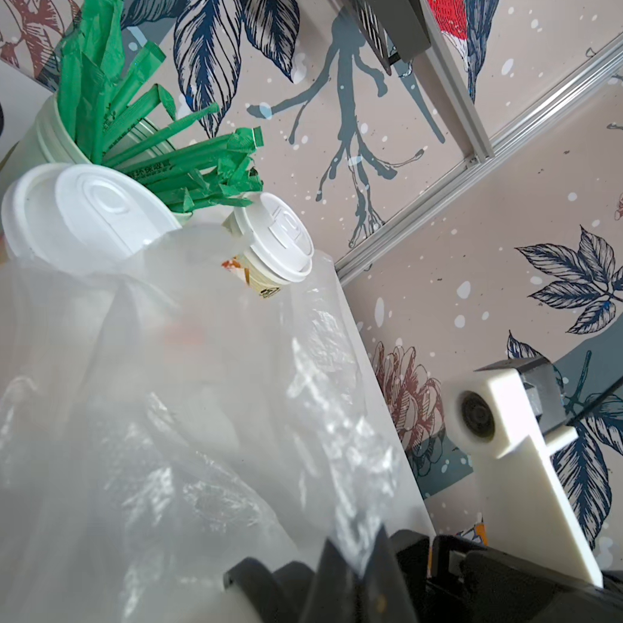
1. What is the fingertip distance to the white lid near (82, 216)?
approx. 16.7 centimeters
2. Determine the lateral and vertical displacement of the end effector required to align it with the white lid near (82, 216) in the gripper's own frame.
left by 11.9 centimeters / up by 3.6 centimeters
